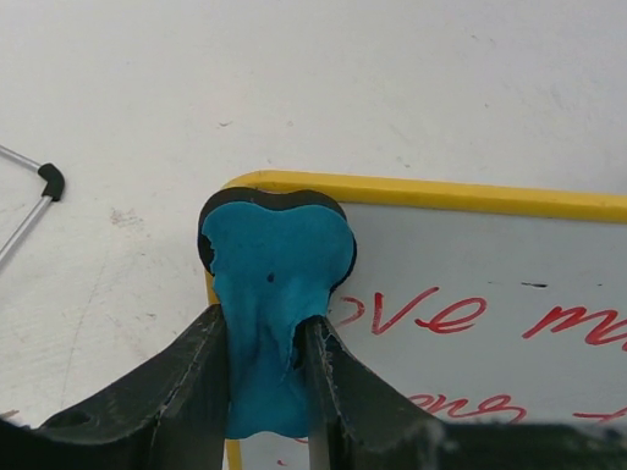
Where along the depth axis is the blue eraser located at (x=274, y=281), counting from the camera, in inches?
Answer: It's roughly 5.2 in from the lens.
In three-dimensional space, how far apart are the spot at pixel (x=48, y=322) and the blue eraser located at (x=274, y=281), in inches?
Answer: It's about 8.3 in.
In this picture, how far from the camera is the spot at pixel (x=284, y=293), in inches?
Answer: That's 5.2 in.
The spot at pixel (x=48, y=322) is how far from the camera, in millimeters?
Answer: 285 mm from the camera.
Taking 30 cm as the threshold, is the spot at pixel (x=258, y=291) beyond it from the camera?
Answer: no
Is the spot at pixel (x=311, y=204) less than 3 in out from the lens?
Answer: no
